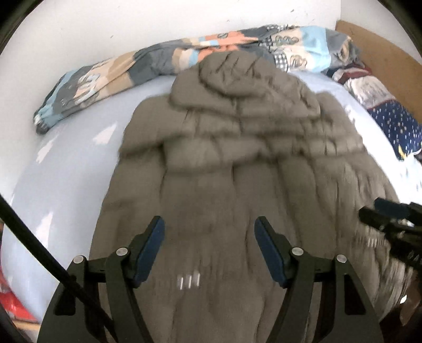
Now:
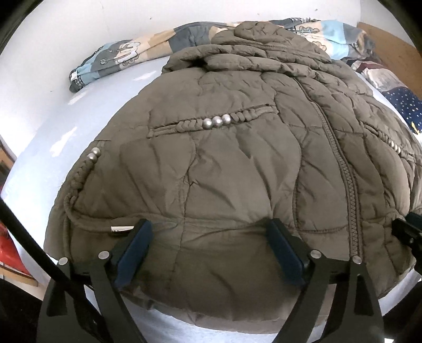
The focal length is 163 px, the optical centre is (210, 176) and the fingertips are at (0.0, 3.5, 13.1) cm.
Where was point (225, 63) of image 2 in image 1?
[188, 166]
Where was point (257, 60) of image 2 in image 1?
[228, 148]
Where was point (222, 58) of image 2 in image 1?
[185, 155]
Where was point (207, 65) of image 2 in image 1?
[168, 163]
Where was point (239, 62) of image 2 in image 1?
[206, 161]
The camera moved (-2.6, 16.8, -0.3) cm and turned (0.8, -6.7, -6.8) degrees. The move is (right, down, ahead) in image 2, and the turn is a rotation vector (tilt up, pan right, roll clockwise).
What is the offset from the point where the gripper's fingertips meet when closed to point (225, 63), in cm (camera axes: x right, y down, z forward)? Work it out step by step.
Match in image 1: (188, 166)
Lens distortion: too large to triangulate
Estimated depth ≈ 21.4 cm
Right of the camera ≈ 2.4 cm
Down from the camera ≈ -18.2 cm
Offset = (right, down, depth) - fingertips = (2.4, -18.2, 21.4) - (0.0, 3.5, 13.1) = (2.4, -21.7, 8.3) cm
Would the fingertips close on that exact spot? no
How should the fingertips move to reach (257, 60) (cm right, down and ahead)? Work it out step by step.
Match in image 1: (228, 148)
Lens distortion: too large to triangulate
Estimated depth ≈ 21.1 cm
Right of the camera ≈ 7.8 cm
Down from the camera ≈ -19.4 cm
Offset = (right, down, depth) - fingertips = (7.8, -19.4, 21.1) - (0.0, 3.5, 13.1) = (7.8, -22.9, 8.0) cm
Would the fingertips close on that exact spot? no
